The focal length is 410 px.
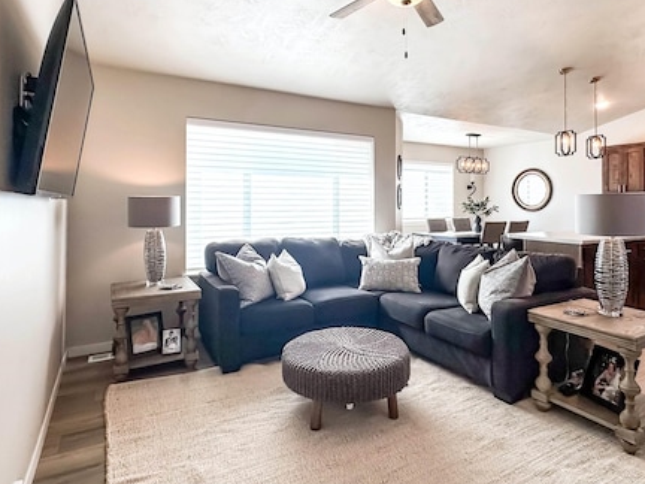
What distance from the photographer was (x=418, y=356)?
349cm

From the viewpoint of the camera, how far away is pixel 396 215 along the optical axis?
17.5ft

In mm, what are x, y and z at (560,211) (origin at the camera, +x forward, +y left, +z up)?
(7481, -4514, 602)

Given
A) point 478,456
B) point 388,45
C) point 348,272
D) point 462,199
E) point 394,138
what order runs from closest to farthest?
point 478,456
point 388,45
point 348,272
point 394,138
point 462,199

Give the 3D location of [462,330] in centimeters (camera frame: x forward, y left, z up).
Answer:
(289, -98, -60)

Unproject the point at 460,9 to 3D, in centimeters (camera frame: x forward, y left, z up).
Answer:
(312, -114, 192)

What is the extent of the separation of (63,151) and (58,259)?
1.61 m

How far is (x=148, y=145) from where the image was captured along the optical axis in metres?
3.88

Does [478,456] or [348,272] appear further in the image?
[348,272]

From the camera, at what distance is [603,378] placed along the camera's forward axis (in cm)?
242

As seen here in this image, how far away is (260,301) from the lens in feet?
11.5

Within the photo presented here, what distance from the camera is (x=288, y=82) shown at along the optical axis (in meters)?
4.20

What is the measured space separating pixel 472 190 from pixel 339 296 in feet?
21.3

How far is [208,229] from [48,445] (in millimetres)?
2217

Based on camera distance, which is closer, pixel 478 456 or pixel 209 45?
pixel 478 456

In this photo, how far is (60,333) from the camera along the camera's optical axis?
3.39 metres

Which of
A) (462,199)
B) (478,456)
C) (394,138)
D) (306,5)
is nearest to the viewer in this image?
(478,456)

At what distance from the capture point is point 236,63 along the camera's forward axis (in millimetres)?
3759

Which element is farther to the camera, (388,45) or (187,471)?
(388,45)

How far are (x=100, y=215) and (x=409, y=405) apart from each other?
300cm

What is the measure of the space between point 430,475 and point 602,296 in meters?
1.45

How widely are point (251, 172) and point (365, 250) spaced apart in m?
1.47

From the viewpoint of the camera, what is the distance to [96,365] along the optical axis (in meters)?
3.58
